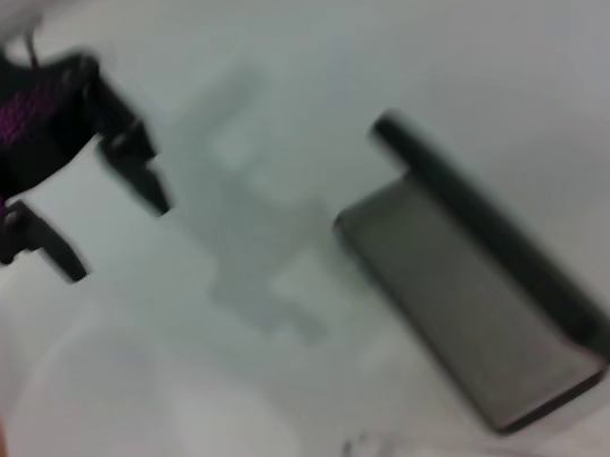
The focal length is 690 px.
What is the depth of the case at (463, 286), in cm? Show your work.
True size ≈ 16.8 cm
Edge pixels: (372, 195), (574, 397)
Size in the image = √((574 − 372)² + (397 − 195)²) = 286 px
Distance = focal length × true size ÷ size in the image = 690 × 16.8 ÷ 286 = 40.5 cm
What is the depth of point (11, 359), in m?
0.461
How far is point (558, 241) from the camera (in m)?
0.398
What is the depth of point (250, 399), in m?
0.397
